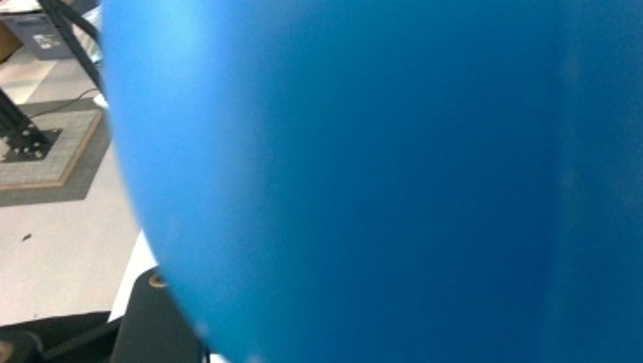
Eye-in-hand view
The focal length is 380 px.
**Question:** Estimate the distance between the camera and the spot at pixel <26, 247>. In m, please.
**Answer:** 1.20m.

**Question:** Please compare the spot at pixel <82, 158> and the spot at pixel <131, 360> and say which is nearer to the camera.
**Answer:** The spot at pixel <131, 360>.

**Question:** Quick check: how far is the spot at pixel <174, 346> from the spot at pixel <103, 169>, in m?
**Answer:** 1.57m.

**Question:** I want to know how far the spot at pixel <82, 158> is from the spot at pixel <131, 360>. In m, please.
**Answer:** 1.68m.

